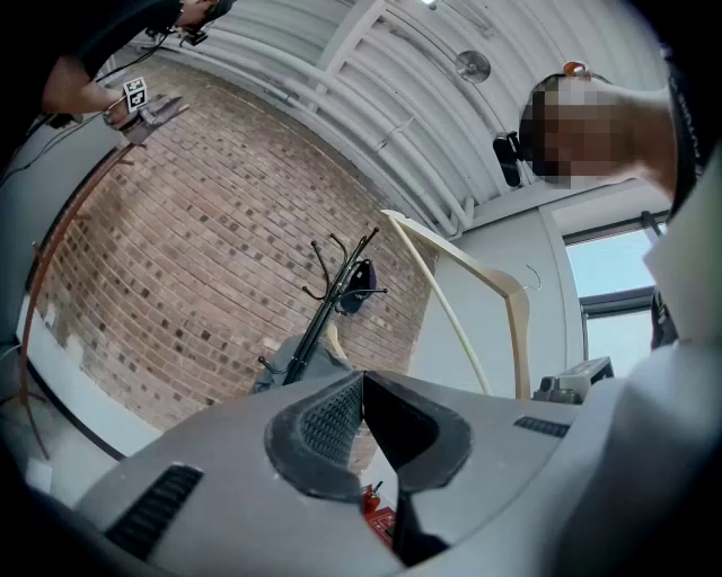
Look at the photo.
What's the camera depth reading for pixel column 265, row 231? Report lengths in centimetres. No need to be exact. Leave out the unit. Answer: 85
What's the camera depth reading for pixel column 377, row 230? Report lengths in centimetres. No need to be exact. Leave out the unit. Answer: 72
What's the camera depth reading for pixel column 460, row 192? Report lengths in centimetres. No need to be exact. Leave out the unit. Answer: 146
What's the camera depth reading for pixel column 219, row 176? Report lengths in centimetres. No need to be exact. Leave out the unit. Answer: 71
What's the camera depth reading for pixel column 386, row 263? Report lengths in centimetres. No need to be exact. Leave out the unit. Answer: 131
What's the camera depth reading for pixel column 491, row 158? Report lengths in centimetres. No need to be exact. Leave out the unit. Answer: 106
